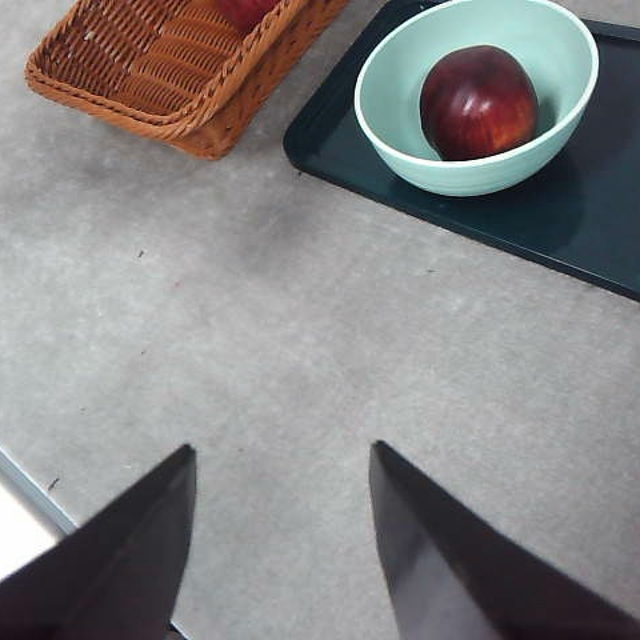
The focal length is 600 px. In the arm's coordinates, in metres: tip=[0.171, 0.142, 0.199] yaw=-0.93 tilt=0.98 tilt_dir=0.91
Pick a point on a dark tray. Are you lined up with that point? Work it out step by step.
Dark tray: at (606, 216)
Spot straight below the gripper: (427, 586)
Offset right in the image ≈ 0.114 m
Offset up in the image ≈ 0.170 m
Image right, in the arm's axes = (cos(yaw), sin(yaw)) = (cos(-0.93), sin(-0.93)) = (0.598, -0.802)
Image up, in the arm's axes = (-sin(yaw), cos(yaw)) = (0.802, 0.598)
Move = offset right × image right + offset up × image up = 0.114 × (0.598, -0.802) + 0.170 × (0.802, 0.598) = (0.205, 0.010) m
Goal = tip + move = (0.171, 0.142) + (0.205, 0.010) = (0.376, 0.152) m
Length of the move = √(0.205² + 0.010²) = 0.205 m
Lined up (within 0.02 m)? 0.205 ≥ 0.02, so no
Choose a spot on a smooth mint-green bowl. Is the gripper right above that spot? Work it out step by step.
Smooth mint-green bowl: at (555, 47)
Spot straight below the gripper: (427, 586)
Offset right in the image ≈ 0.107 m
Offset up in the image ≈ 0.249 m
Image right, in the arm's axes = (cos(yaw), sin(yaw)) = (cos(-0.93), sin(-0.93)) = (0.598, -0.802)
Image up, in the arm's axes = (-sin(yaw), cos(yaw)) = (0.802, 0.598)
Move = offset right × image right + offset up × image up = 0.107 × (0.598, -0.802) + 0.249 × (0.802, 0.598) = (0.264, 0.063) m
Goal = tip + move = (0.171, 0.142) + (0.264, 0.063) = (0.435, 0.205) m
Length of the move = √(0.264² + 0.063²) = 0.271 m
Lined up (within 0.02 m)? 0.271 ≥ 0.02, so no
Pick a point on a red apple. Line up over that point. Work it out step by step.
Red apple: at (478, 96)
Spot straight below the gripper: (427, 586)
Offset right in the image ≈ 0.063 m
Offset up in the image ≈ 0.214 m
Image right, in the arm's axes = (cos(yaw), sin(yaw)) = (cos(-0.93), sin(-0.93)) = (0.598, -0.802)
Image up, in the arm's axes = (-sin(yaw), cos(yaw)) = (0.802, 0.598)
Move = offset right × image right + offset up × image up = 0.063 × (0.598, -0.802) + 0.214 × (0.802, 0.598) = (0.209, 0.077) m
Goal = tip + move = (0.171, 0.142) + (0.209, 0.077) = (0.380, 0.219) m
Length of the move = √(0.209² + 0.077²) = 0.223 m
Lined up before moving (within 0.02 m)? 0.223 ≥ 0.02, so no
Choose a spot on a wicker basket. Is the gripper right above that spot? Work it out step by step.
Wicker basket: at (164, 70)
Spot straight below the gripper: (427, 586)
Offset right in the image ≈ -0.156 m
Offset up in the image ≈ 0.387 m
Image right, in the arm's axes = (cos(yaw), sin(yaw)) = (cos(-0.93), sin(-0.93)) = (0.598, -0.802)
Image up, in the arm's axes = (-sin(yaw), cos(yaw)) = (0.802, 0.598)
Move = offset right × image right + offset up × image up = -0.156 × (0.598, -0.802) + 0.387 × (0.802, 0.598) = (0.217, 0.357) m
Goal = tip + move = (0.171, 0.142) + (0.217, 0.357) = (0.388, 0.499) m
Length of the move = √(0.217² + 0.357²) = 0.418 m
Lined up (within 0.02 m)? 0.418 ≥ 0.02, so no
